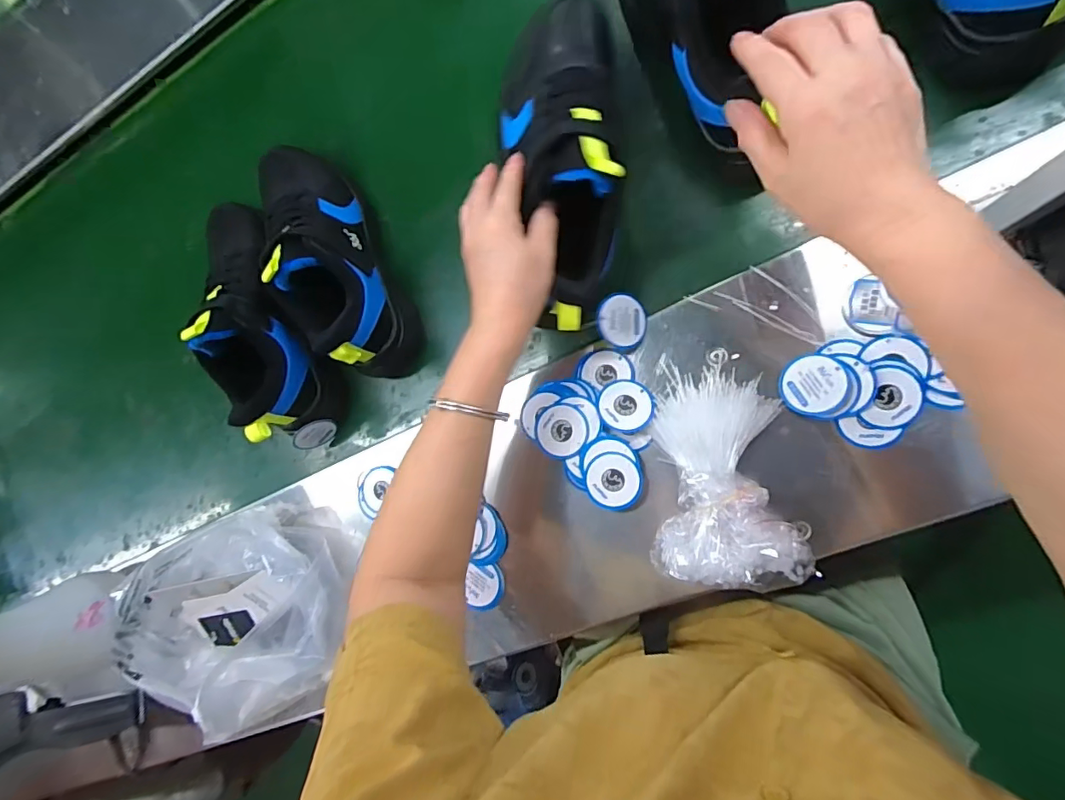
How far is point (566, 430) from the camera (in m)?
0.46
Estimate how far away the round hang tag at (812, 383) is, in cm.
40.3
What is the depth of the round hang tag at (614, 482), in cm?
43.8
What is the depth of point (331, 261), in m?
0.48
